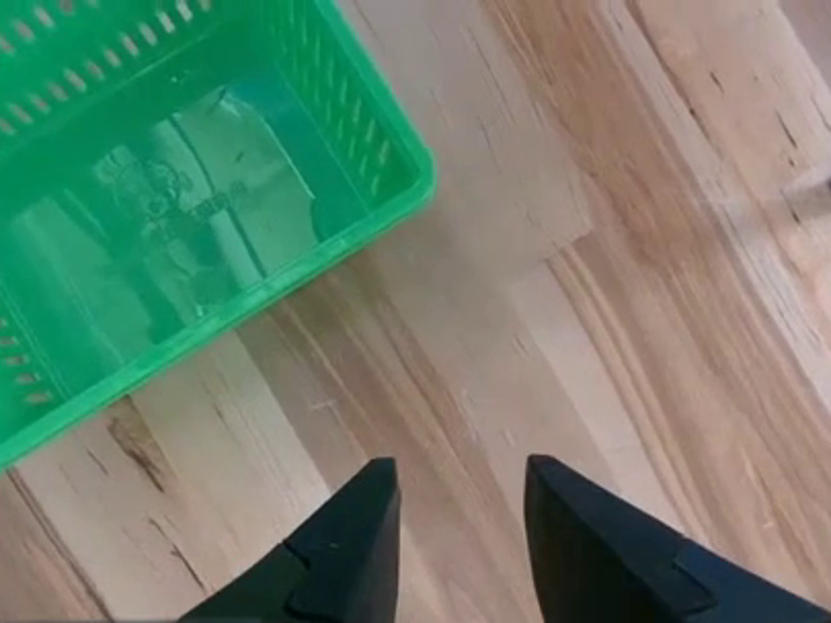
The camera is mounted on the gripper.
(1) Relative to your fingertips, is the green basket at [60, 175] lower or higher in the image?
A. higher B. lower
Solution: A.
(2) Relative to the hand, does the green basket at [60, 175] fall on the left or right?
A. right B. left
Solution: B.
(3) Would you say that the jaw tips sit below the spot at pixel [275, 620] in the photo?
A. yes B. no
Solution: B.
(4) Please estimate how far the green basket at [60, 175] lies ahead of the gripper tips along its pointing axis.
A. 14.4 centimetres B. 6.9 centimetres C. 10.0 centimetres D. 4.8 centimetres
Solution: A.
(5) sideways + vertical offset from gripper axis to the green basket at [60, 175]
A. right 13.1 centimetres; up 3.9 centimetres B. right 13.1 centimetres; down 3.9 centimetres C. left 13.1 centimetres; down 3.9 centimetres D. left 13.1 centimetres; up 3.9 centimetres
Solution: D.
